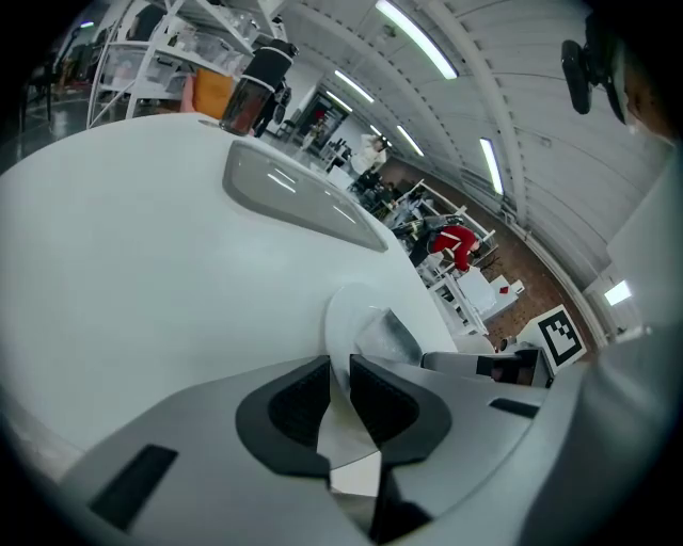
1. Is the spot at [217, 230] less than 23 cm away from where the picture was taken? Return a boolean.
true
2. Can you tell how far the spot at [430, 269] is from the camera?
Roughly 300.2 cm from the viewpoint.
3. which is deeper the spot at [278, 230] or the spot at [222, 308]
the spot at [278, 230]
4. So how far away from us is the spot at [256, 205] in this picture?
Roughly 16.1 cm.
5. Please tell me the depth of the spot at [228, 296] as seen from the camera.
It's 9.5 cm away.
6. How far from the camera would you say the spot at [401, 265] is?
Estimated at 43.2 cm.
